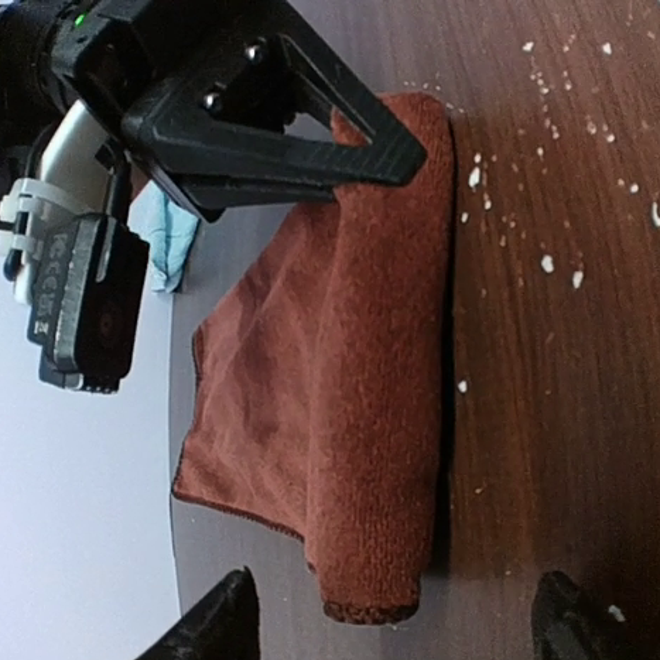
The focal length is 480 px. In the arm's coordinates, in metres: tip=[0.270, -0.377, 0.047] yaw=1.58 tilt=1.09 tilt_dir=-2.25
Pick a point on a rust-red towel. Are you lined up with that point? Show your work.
Rust-red towel: pixel (313, 441)
Where the gripper would land, going straight down: (506, 572)
Gap right in the picture ≈ -0.038 m
Gap up in the picture ≈ 0.034 m
Picture right, in the arm's axes = (cos(yaw), sin(yaw)) = (cos(1.58), sin(1.58)) = (-0.009, 1.000)
Picture up, in the arm's axes = (-sin(yaw), cos(yaw)) = (-1.000, -0.009)
Move = gap right · picture right + gap up · picture up = -0.038 · (-0.009, 1.000) + 0.034 · (-1.000, -0.009) = (-0.034, -0.038) m
Target = tip + move = (0.270, -0.377) + (-0.034, -0.038) = (0.236, -0.415) m
Length of the move = √((-0.034)² + (-0.038)²) = 0.051 m
Lined up (within 0.02 m)? 0.051 ≥ 0.02, so no
